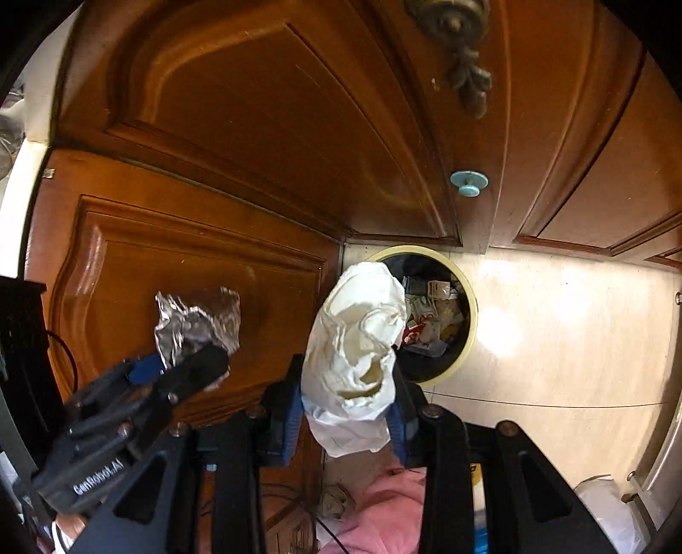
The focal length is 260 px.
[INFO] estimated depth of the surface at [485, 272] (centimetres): 53.9
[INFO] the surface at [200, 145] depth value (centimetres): 19.9
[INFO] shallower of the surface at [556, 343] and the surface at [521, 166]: surface at [521, 166]
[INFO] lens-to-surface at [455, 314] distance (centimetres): 53.8
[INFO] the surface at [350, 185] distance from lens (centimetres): 29.6
